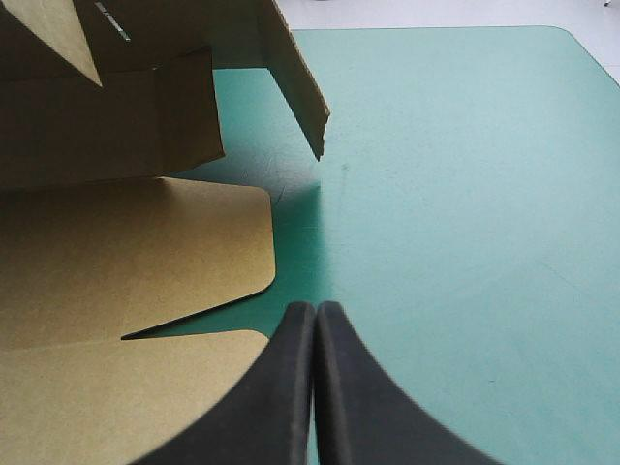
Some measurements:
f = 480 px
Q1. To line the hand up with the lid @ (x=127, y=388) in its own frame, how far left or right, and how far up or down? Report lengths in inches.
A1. Move 4.2 in left and 4.8 in down.

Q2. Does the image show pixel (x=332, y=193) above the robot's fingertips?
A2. Yes.

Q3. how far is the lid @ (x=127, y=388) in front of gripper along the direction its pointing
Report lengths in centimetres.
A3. 12.1 cm.

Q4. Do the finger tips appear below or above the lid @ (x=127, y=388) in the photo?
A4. The finger tips appear above the lid @ (x=127, y=388) in the photo.

